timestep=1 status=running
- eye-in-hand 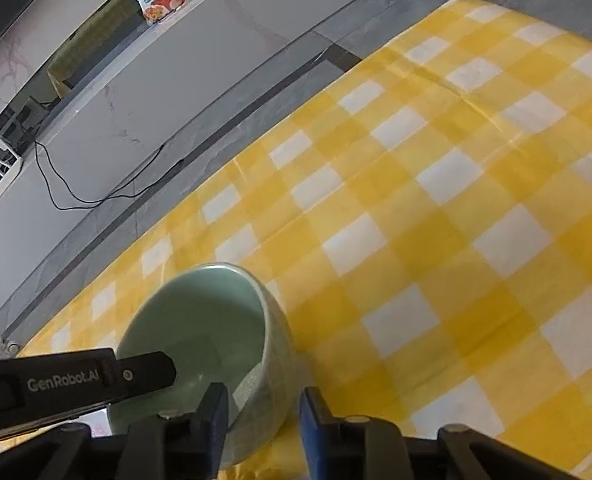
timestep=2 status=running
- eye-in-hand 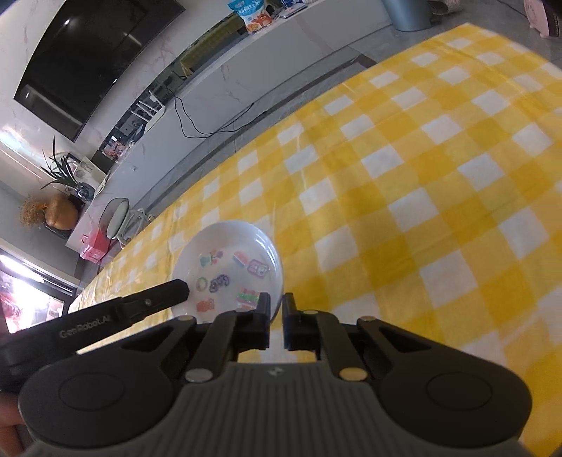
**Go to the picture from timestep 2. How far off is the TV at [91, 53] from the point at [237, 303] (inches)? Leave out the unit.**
159.5

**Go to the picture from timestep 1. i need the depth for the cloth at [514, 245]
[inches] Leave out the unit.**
7.4

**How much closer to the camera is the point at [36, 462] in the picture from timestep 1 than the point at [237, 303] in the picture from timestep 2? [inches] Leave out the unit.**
3.8

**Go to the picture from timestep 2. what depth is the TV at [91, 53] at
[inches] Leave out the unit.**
86.5

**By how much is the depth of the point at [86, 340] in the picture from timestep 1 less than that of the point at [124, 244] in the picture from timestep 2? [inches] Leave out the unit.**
39.4

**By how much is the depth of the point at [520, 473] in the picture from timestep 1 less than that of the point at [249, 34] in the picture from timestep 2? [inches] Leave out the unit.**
43.6

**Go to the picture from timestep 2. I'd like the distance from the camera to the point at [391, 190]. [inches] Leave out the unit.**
7.2

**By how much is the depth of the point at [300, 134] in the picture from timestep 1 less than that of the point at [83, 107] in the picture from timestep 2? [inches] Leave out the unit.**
90.4

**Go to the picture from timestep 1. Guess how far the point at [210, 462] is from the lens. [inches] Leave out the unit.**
3.4

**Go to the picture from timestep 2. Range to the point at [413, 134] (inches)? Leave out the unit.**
7.5

